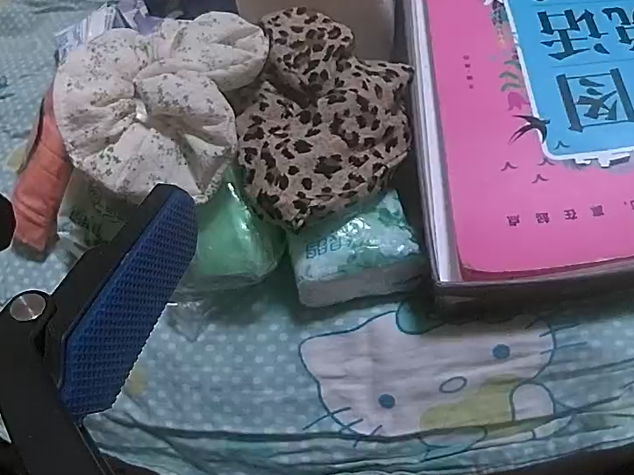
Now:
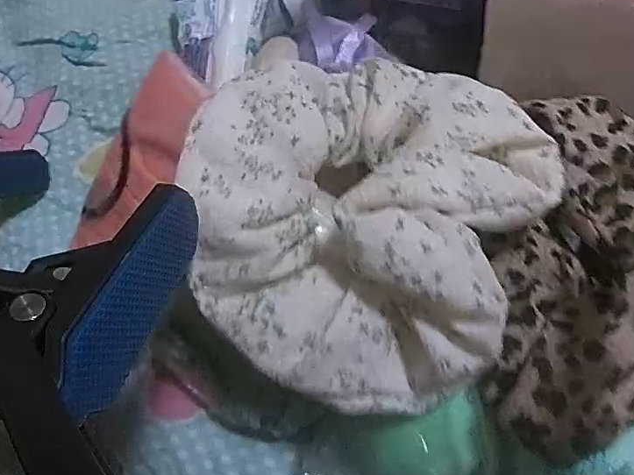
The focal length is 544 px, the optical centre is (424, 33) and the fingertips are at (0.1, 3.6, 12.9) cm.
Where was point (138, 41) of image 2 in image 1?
[34, 73]
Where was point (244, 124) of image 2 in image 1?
[88, 57]
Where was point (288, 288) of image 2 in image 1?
[120, 138]
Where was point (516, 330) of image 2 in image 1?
[253, 143]
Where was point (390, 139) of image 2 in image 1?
[169, 51]
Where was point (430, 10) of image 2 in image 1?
out of view
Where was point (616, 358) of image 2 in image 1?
[320, 151]
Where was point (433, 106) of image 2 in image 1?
[189, 27]
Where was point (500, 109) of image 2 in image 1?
[226, 20]
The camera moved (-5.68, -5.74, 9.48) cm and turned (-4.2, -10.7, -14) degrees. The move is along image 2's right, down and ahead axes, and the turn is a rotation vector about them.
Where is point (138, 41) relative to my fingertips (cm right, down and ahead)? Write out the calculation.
In image 1: (34, 73)
Lens distortion: too large to triangulate
Depth ≈ 24.8 cm
Right of the camera ≈ -14.5 cm
Down from the camera ≈ 0.4 cm
Offset = (right, down, depth) - fingertips = (-14.5, 0.4, 24.8) - (0.1, 3.6, 12.9) = (-14.6, -3.2, 11.9) cm
Would closing now pinch that exact spot? no
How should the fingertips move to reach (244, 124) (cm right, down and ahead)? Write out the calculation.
In image 1: (88, 57)
Lens distortion: too large to triangulate
Depth ≈ 12.7 cm
Right of the camera ≈ -4.4 cm
Down from the camera ≈ 2.2 cm
Offset = (right, down, depth) - fingertips = (-4.4, 2.2, 12.7) - (0.1, 3.6, 12.9) = (-4.5, -1.4, -0.2) cm
Would closing now pinch that exact spot? maybe
